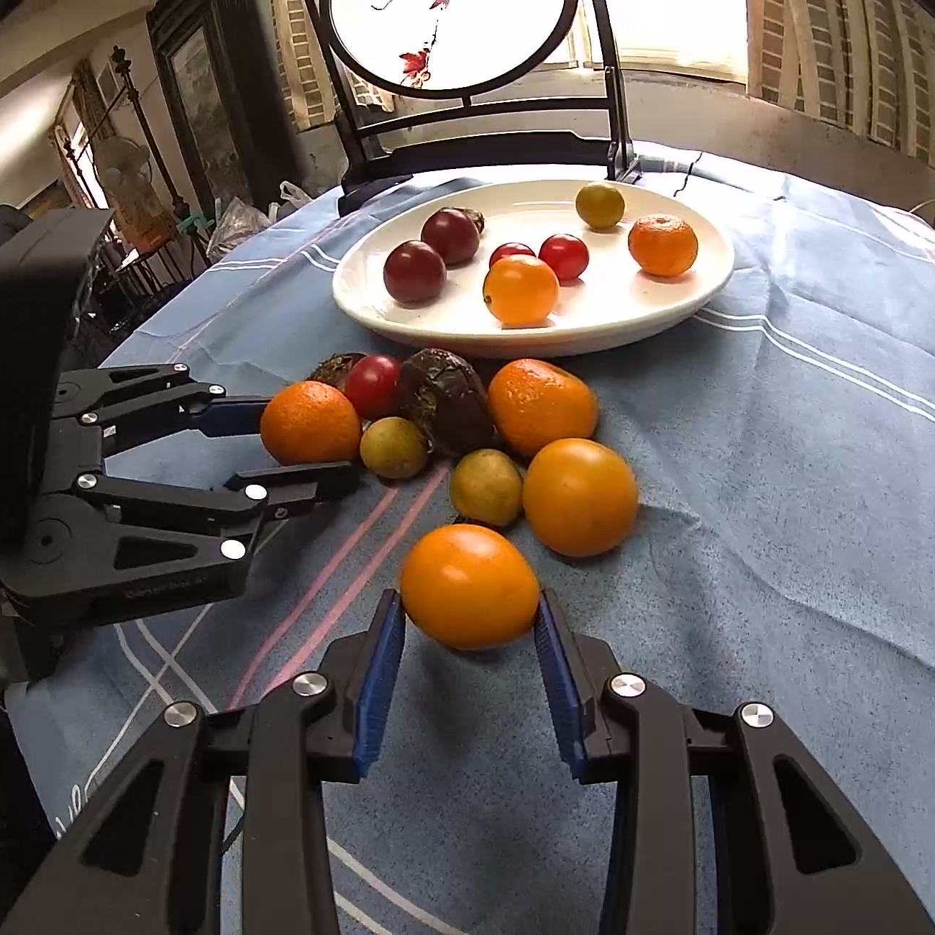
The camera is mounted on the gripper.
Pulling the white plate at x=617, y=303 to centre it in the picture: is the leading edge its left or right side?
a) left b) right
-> a
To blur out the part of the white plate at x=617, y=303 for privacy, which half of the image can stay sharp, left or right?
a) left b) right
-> a
